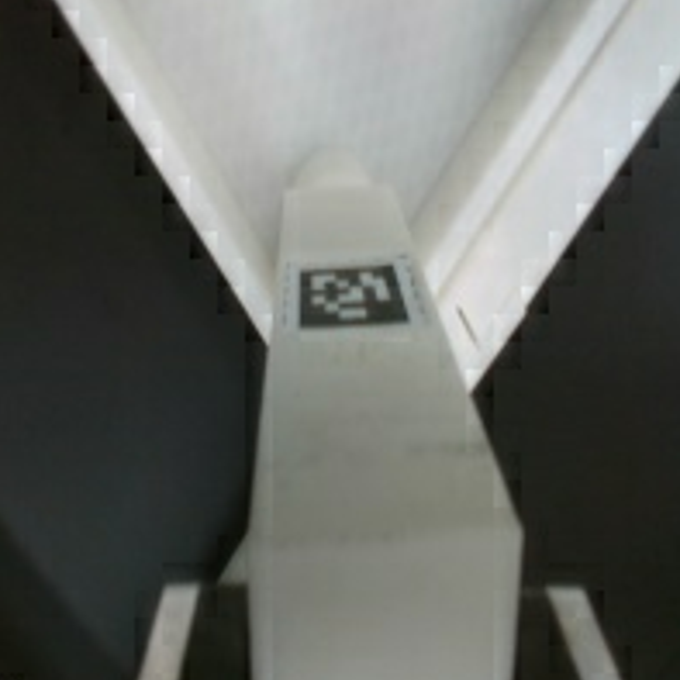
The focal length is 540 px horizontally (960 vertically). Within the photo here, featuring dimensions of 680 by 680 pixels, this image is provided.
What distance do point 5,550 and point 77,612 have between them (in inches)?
1.14

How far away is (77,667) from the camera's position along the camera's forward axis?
0.215 m

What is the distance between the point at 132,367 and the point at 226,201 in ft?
0.174

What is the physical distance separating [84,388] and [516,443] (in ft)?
0.531

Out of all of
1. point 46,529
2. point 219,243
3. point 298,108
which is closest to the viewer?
point 219,243

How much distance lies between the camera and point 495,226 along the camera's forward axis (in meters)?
0.167

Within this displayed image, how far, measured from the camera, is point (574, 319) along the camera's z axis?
0.683 ft

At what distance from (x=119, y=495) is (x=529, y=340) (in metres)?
0.157

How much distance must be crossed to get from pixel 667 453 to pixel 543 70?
11.9 centimetres

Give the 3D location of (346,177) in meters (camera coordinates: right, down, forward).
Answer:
(0.002, -0.030, 0.178)

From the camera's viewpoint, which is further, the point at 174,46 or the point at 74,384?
the point at 74,384

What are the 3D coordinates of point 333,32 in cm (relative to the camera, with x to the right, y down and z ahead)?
(-0.2, -5.5, 17.5)

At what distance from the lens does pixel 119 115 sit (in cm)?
17.5

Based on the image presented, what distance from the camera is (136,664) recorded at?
0.218 metres

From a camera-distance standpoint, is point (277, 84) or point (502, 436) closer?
point (277, 84)

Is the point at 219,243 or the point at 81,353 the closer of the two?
the point at 219,243

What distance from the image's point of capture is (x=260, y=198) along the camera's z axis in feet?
0.599

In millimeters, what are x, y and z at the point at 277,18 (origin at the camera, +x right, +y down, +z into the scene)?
(-20, -57, 172)

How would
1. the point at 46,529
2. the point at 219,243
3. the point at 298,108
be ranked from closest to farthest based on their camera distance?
1. the point at 219,243
2. the point at 298,108
3. the point at 46,529

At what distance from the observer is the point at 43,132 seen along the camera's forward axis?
0.174 meters

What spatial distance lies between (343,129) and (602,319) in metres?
0.109

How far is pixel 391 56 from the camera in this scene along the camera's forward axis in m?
0.179

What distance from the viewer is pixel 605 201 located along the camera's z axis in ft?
0.657
